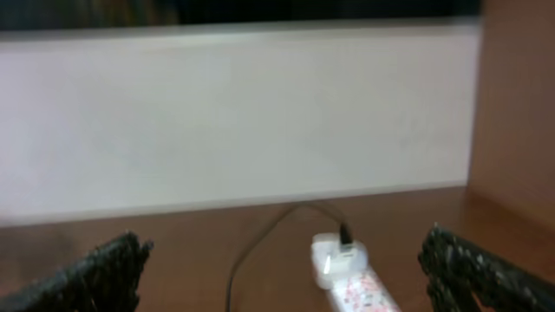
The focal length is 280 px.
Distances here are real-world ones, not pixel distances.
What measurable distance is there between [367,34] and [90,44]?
0.552m

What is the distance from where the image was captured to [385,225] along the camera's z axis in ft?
1.797

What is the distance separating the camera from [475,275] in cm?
6.8

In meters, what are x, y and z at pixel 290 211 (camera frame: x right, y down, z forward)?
(0.034, 0.126, 0.630)

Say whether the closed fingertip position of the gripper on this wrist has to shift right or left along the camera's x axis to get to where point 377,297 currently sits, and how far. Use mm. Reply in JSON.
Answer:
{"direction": "right", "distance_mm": 127}

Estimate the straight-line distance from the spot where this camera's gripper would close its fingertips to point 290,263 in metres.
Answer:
0.389

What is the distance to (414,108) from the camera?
642 mm

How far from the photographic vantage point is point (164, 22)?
54.5 centimetres

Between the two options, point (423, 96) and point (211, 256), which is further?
point (423, 96)

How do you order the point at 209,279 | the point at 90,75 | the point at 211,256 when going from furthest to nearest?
the point at 90,75
the point at 211,256
the point at 209,279

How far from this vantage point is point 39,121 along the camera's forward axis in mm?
556

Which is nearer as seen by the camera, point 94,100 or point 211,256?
point 211,256

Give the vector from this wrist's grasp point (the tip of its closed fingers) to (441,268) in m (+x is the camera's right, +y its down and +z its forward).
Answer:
(0.046, -0.003, -0.018)

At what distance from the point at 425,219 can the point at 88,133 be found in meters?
0.705

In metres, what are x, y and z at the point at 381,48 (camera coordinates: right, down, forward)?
(0.228, -0.227, 0.600)

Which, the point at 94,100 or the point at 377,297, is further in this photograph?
the point at 94,100

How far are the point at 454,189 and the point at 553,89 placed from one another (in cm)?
29.4

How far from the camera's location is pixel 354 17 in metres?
0.599

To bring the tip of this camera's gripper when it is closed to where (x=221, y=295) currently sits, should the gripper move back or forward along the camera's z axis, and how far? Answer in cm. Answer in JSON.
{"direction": "forward", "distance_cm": 29.9}

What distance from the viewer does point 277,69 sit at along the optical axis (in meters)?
0.587

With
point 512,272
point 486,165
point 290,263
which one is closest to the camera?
point 512,272

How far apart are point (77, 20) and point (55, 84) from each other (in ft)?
0.430

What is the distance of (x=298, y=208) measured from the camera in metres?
0.637

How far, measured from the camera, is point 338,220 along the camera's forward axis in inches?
22.67

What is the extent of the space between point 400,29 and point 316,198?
41.4cm

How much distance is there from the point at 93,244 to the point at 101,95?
0.292 metres

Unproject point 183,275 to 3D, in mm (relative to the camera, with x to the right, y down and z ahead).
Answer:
(-144, 190, 441)
